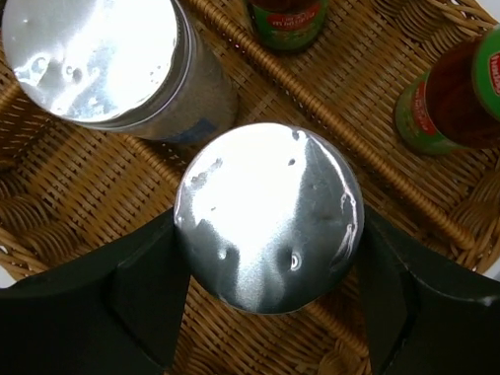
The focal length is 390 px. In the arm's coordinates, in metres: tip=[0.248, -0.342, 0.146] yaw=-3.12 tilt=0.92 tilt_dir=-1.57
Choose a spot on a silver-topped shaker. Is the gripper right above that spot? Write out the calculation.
Silver-topped shaker: pixel (270, 204)
Going straight down, the gripper lands at: (274, 212)
Error right in the image ≈ -0.001 m
Error up in the image ≈ 0.005 m
Image right, in the arm's axes = (cos(yaw), sin(yaw)) = (cos(-3.12), sin(-3.12)) = (-1.000, -0.022)
Image up, in the arm's axes = (-sin(yaw), cos(yaw)) = (0.022, -1.000)
Move = error right × image right + error up × image up = -0.001 × (-1.000, -0.022) + 0.005 × (0.022, -1.000) = (0.001, -0.005) m
Target = tip + move = (0.248, -0.342) + (0.001, -0.005) = (0.249, -0.347) m
Distance to move = √(0.001² + (-0.005)²) = 0.005 m
Lined up (within 0.02 m)? 0.005 < 0.02, so yes
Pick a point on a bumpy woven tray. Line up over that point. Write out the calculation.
Bumpy woven tray: pixel (66, 188)
Going straight down, the gripper lands at: (274, 212)
Error right in the image ≈ -0.149 m
Error up in the image ≈ 0.005 m
Image right, in the arm's axes = (cos(yaw), sin(yaw)) = (cos(-3.12), sin(-3.12)) = (-1.000, -0.022)
Image up, in the arm's axes = (-sin(yaw), cos(yaw)) = (0.022, -1.000)
Move = error right × image right + error up × image up = -0.149 × (-1.000, -0.022) + 0.005 × (0.022, -1.000) = (0.149, -0.002) m
Target = tip + move = (0.248, -0.342) + (0.149, -0.002) = (0.397, -0.344) m
Distance to move = √(0.149² + (-0.002)²) = 0.149 m
Already lined up (within 0.02 m)? 0.149 ≥ 0.02, so no
